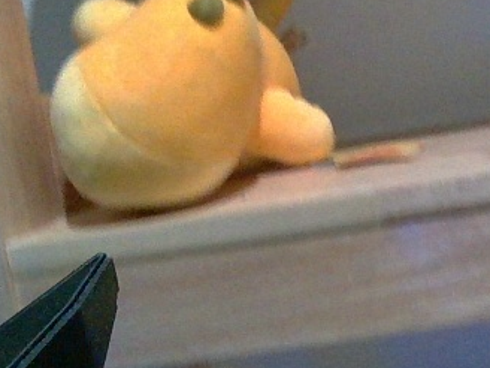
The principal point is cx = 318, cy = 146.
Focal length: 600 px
Using camera axes x right, y up, z backward, what displacement in cm would take the gripper's fingertips to the orange-yellow plush toy?
Answer: (-7.3, 4.3, -17.6)
